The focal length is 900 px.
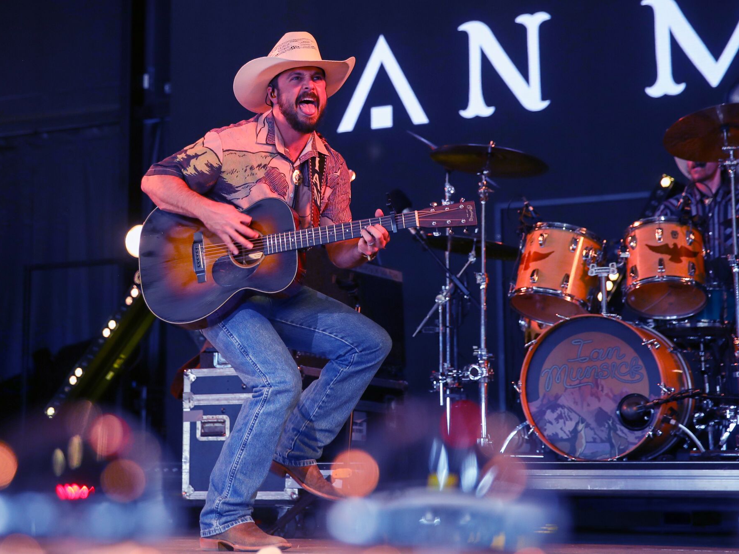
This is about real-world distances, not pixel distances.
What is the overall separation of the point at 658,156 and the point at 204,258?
13.6ft

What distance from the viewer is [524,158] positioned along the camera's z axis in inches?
208

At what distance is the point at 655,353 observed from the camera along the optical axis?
15.0ft

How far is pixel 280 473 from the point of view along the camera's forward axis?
11.9 feet

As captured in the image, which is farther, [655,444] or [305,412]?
[655,444]

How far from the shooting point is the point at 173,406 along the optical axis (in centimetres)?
782

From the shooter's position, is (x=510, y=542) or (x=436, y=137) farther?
(x=436, y=137)

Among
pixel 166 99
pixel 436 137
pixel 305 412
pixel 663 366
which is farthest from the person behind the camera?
pixel 166 99

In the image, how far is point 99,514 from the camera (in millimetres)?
5709

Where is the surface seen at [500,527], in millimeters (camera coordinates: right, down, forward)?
(555, 1058, 3804)

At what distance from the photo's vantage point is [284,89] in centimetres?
365

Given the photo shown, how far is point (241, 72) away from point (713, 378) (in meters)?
3.46

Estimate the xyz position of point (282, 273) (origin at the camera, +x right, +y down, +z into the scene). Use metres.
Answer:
(-0.33, -0.01, 3.37)

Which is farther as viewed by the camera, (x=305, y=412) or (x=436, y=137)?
(x=436, y=137)

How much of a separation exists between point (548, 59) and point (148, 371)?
4521mm

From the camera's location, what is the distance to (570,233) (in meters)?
5.18

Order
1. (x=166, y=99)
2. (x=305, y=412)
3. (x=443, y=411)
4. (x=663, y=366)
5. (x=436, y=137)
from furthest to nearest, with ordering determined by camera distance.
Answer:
(x=166, y=99) > (x=436, y=137) > (x=443, y=411) > (x=663, y=366) > (x=305, y=412)

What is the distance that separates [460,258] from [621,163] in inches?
54.5

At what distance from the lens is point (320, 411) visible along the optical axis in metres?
3.51

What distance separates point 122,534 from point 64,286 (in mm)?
4589

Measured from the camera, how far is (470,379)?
206 inches

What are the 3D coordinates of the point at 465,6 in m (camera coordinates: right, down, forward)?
(0.76, -2.14, 7.14)

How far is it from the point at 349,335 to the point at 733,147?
2.77m
